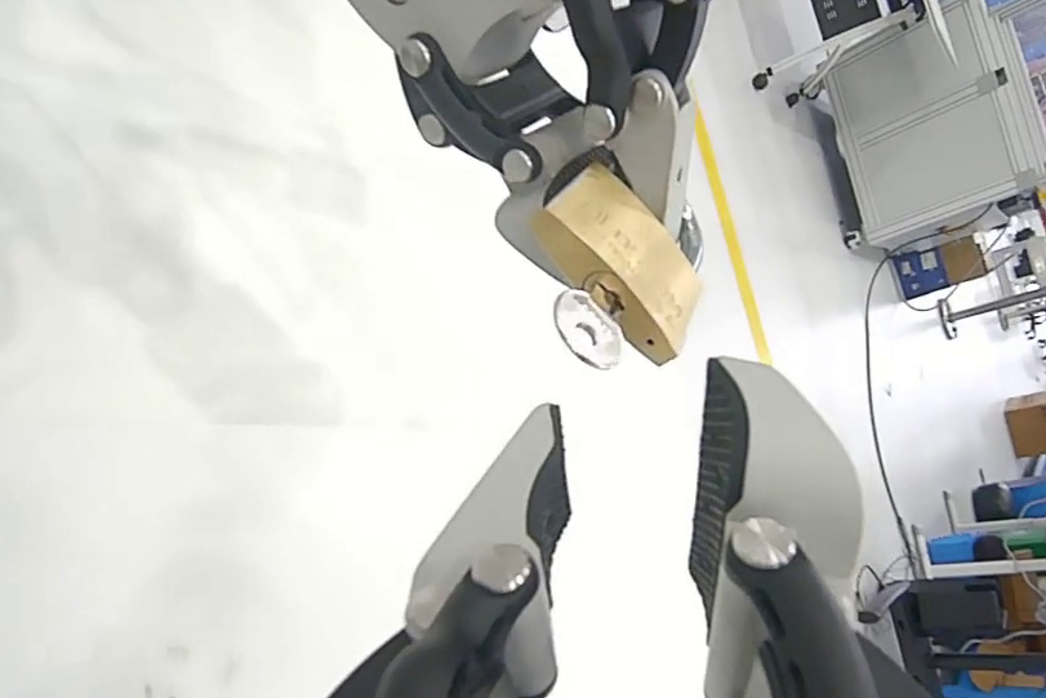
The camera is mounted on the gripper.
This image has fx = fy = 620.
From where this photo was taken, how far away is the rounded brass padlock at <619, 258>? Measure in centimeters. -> 14.3cm
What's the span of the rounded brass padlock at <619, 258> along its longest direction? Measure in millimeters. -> 44mm
